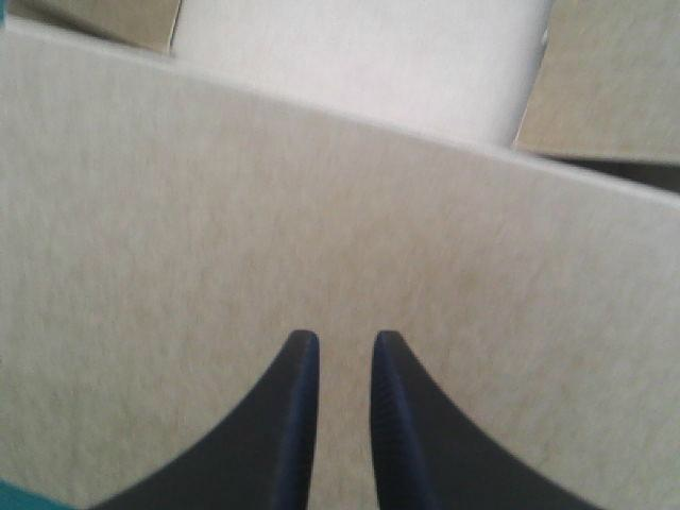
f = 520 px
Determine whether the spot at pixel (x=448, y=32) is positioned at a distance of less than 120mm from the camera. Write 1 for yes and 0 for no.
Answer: 0
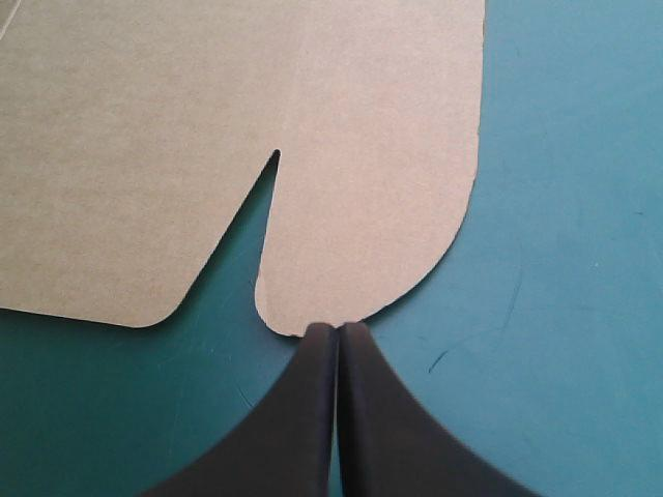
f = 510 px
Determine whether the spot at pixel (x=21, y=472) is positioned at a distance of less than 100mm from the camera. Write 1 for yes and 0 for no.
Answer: 0
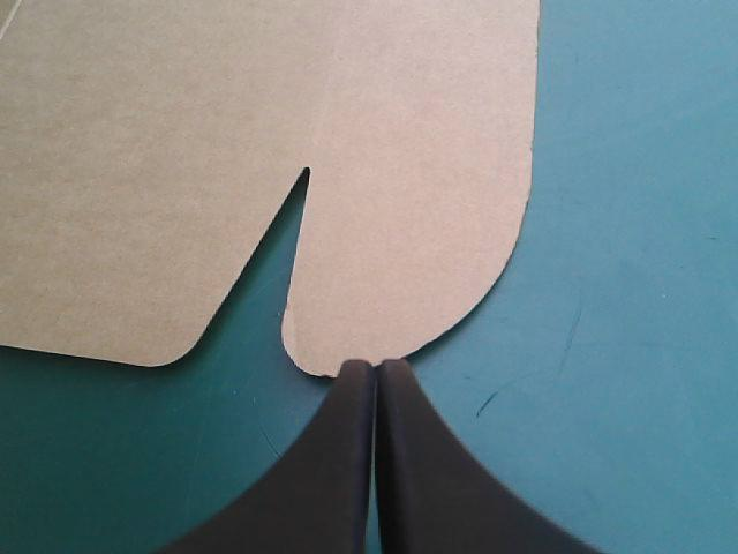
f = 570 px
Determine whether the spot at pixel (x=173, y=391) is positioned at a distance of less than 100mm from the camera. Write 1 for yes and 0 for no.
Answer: 0
